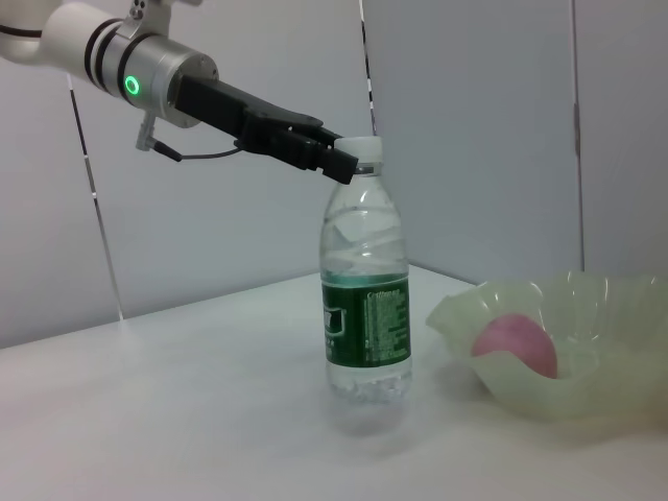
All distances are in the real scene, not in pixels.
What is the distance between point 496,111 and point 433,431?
379mm

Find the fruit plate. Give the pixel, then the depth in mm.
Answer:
(564, 365), 529 mm

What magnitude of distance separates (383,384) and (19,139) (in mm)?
563

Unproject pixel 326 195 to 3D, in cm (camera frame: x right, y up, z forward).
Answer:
(-2.2, 8.4, 93.5)

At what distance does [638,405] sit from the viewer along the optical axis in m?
0.447

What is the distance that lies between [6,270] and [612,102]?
695 mm

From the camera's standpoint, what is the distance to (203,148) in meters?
0.849

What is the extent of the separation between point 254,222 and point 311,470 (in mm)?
516

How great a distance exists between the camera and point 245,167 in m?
0.877

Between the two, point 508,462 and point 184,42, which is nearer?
point 508,462

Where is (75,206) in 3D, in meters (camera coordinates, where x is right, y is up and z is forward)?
(-0.333, 0.058, 0.799)

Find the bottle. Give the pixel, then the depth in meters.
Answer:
(364, 303), 0.441 meters

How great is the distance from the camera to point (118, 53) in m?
0.465

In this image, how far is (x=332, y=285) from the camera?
0.449m

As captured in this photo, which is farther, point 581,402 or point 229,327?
point 229,327

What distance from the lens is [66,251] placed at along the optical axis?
2.633 ft

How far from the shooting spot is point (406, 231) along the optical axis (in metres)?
0.923

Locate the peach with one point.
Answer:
(515, 346)

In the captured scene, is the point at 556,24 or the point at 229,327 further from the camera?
the point at 229,327

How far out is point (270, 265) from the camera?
917mm
